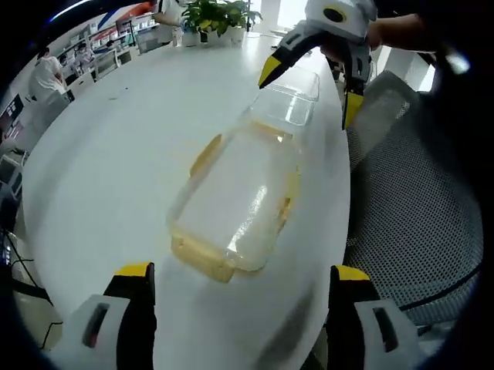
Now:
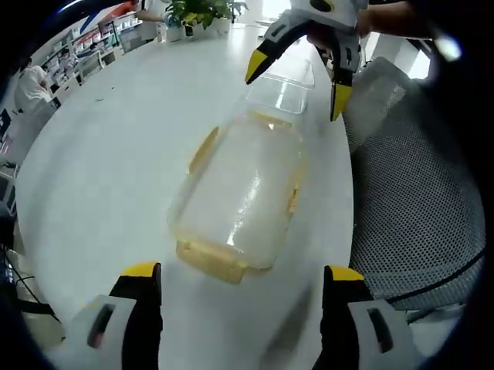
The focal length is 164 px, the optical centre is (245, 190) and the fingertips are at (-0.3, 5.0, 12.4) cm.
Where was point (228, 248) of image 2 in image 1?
[218, 248]
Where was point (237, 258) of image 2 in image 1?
[225, 258]
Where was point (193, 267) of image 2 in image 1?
[186, 264]
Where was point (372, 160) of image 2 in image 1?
[373, 173]
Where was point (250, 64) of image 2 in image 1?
[264, 69]
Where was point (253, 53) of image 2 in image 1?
[267, 60]
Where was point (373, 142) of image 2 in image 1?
[376, 155]
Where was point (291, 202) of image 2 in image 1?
[283, 210]
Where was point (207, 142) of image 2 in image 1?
[209, 148]
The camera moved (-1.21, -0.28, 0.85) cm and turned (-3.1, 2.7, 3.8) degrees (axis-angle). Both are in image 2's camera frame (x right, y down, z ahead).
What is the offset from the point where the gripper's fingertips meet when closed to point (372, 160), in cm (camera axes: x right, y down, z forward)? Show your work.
In image 1: (373, 173)
Lens distortion: too large to triangulate
Depth ≈ 19.7 cm
Right of the camera ≈ 20.1 cm
Down from the camera ≈ -4.7 cm
Offset = (right, down, depth) - fingertips = (20.1, -4.7, 19.7) - (-0.3, 5.0, 12.4) = (20.4, -9.7, 7.3) cm
Is that point where the fingertips would close? no
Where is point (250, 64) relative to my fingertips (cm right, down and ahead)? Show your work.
In image 1: (264, 69)
Lens distortion: too large to triangulate
Depth ≈ 15.8 cm
Right of the camera ≈ 0.7 cm
Down from the camera ≈ -15.7 cm
Offset = (right, down, depth) - fingertips = (0.7, -15.7, 15.8) - (-0.3, 5.0, 12.4) = (1.0, -20.7, 3.4) cm
Is that point where the fingertips would close? no
